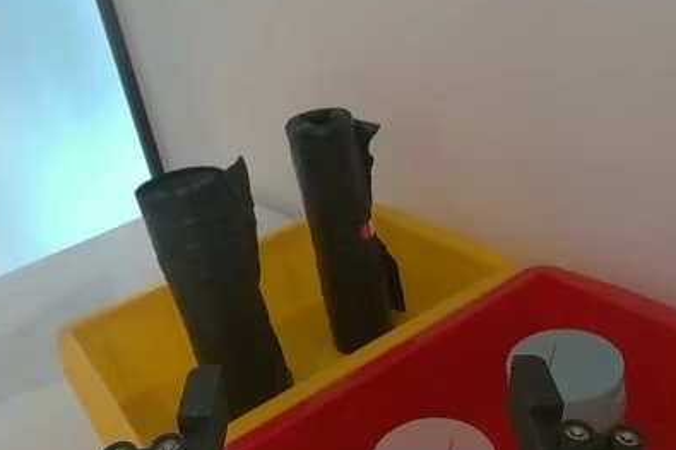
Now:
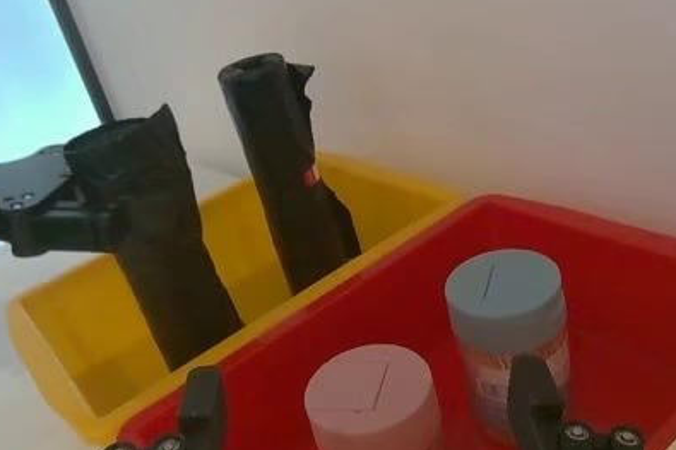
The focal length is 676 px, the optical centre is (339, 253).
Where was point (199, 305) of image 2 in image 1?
[252, 354]
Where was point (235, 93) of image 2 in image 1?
[301, 145]
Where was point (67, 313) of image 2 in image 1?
[115, 346]
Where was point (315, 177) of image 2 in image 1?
[370, 231]
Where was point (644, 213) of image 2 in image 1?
out of view
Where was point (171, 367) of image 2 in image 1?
hidden
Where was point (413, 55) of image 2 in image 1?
[475, 121]
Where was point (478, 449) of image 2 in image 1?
out of view
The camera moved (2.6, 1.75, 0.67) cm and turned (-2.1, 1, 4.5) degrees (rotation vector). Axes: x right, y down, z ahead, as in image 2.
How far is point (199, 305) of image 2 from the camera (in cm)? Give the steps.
Same point in image 1: (252, 354)
Lens distortion: small
Without the rotation = (252, 354) rotated by (2.1, -1, -4.5) degrees = (248, 336)
Parallax in x = 248 - 199 = 49 px
Pixels from centre = 248 - 339 = -91 px
Depth = (focal length · move right - pixels from centre · move ahead) / parallax = (676 · 2.6 - (-91) · 0.67) / 49 = (1757.6 - (-60.97)) / 49 = 1818.57 / 49 = 37.1 cm
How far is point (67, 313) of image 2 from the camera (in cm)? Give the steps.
Same point in image 1: (115, 346)
Lens distortion: small
Without the rotation = (115, 346) rotated by (2.1, -1, -4.5) degrees = (110, 339)
Parallax in x = 110 - 67 = 43 px
Pixels from centre = 110 - 339 = -229 px
Depth = (focal length · move right - pixels from centre · move ahead) / parallax = (676 · 2.6 - (-229) · 0.67) / 43 = (1757.6 - (-153.43)) / 43 = 1911.03 / 43 = 44.4 cm
